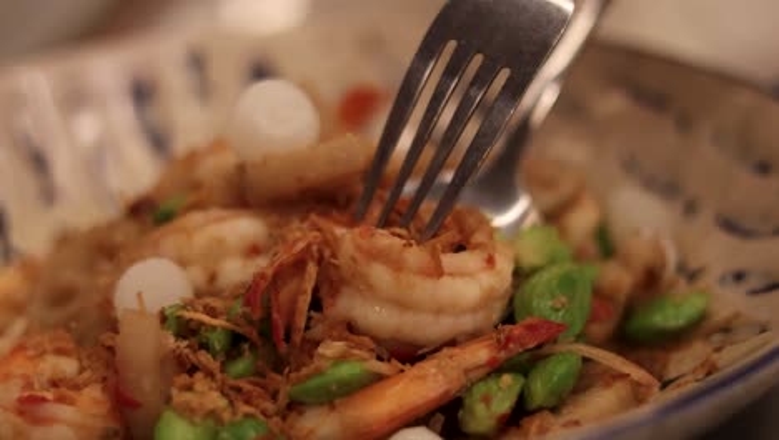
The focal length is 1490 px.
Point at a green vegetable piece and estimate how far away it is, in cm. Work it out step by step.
Pixel: (333, 382)
Edges: (290, 397), (370, 370)
Apparent span = sqrt((370 - 290)^2 + (397 - 370)^2) = 84 px
True span ≈ 1.8 cm
Depth = focal length * true span / apparent span = 1490 * 1.8 / 84 = 31.9 cm
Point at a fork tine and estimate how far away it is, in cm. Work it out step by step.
Pixel: (400, 114)
Edges: (355, 217), (435, 32)
Apparent span = sqrt((435 - 355)^2 + (217 - 32)^2) = 202 px
True span ≈ 4.9 cm
Depth = focal length * true span / apparent span = 1490 * 4.9 / 202 = 36.1 cm
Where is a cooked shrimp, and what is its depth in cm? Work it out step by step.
Pixel: (421, 284)
Edges: (337, 287), (510, 279)
Apparent span = sqrt((510 - 337)^2 + (287 - 279)^2) = 173 px
True span ≈ 3.8 cm
Depth = focal length * true span / apparent span = 1490 * 3.8 / 173 = 32.7 cm
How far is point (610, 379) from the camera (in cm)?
33.8
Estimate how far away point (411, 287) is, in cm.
32.5
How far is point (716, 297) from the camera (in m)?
0.383
